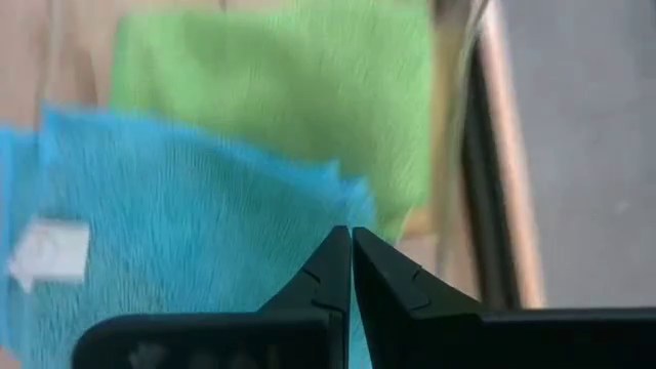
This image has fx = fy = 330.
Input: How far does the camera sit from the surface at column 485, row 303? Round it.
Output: approximately 22 centimetres
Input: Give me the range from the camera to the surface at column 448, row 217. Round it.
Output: approximately 22 centimetres
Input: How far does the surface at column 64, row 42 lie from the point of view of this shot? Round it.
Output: approximately 23 centimetres
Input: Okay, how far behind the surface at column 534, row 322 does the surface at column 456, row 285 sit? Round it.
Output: approximately 19 centimetres
